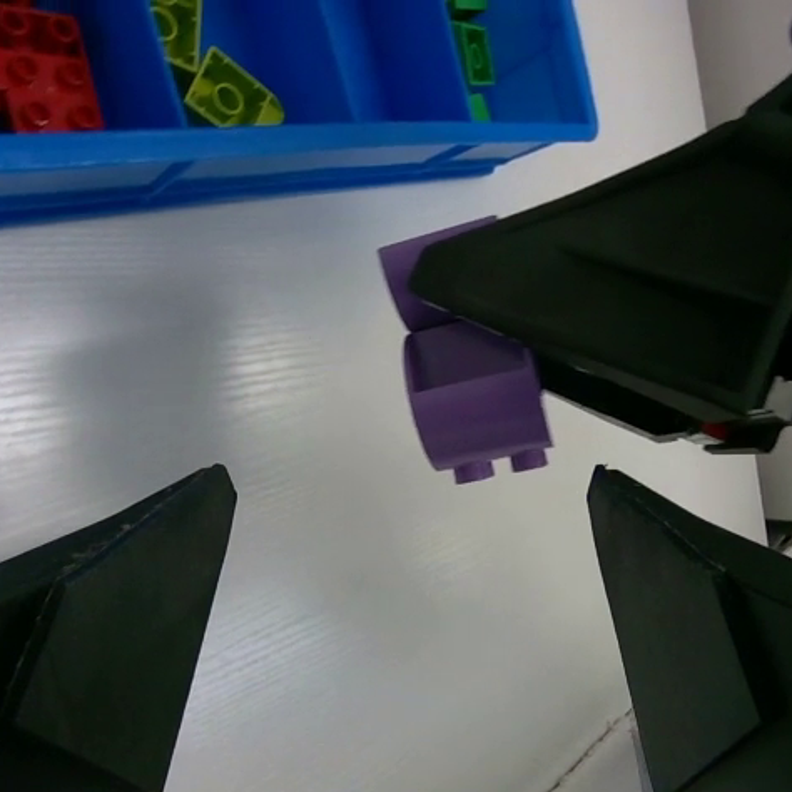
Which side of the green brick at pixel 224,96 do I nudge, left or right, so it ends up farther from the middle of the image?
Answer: right
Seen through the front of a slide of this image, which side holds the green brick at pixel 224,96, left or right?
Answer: left
